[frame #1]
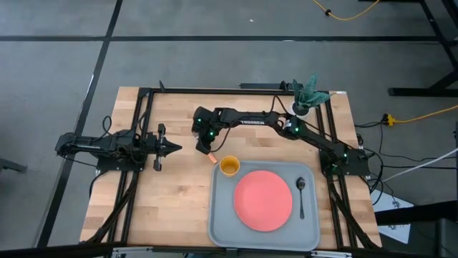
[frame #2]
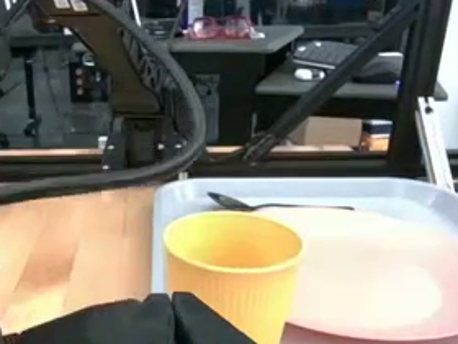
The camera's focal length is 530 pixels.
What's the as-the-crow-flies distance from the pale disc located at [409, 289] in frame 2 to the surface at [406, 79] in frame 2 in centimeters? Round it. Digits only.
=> 37
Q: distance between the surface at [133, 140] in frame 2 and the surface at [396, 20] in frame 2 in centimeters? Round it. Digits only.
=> 37
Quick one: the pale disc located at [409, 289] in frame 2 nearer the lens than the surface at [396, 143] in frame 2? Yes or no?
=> yes
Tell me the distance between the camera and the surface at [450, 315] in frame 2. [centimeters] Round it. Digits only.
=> 43
